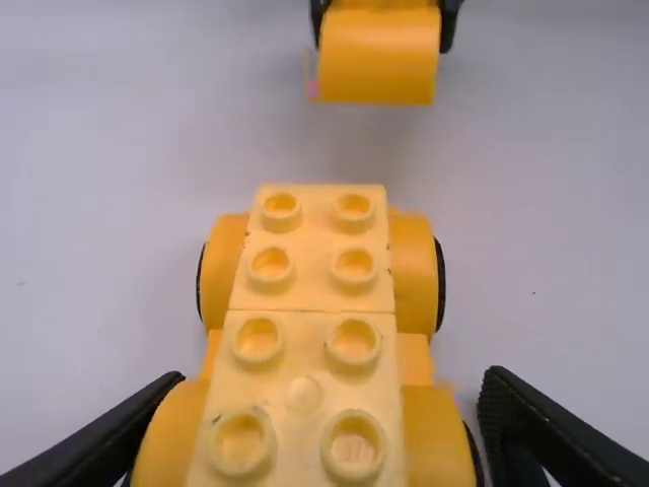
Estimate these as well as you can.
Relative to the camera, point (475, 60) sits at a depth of 23.0 cm.
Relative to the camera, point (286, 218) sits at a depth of 8.5 cm.
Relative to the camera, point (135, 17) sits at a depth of 28.1 cm.
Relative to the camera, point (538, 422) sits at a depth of 6.7 cm.
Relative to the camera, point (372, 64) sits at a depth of 10.9 cm.
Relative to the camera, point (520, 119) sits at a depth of 18.9 cm.
